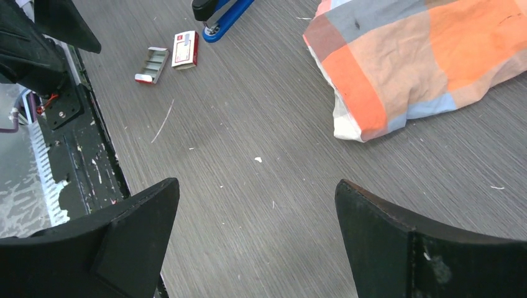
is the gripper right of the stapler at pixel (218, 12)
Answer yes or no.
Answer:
yes
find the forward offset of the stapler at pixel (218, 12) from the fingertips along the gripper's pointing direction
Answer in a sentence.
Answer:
Along the gripper's pointing direction, the stapler at pixel (218, 12) lies ahead of the fingertips by 0.383 m.
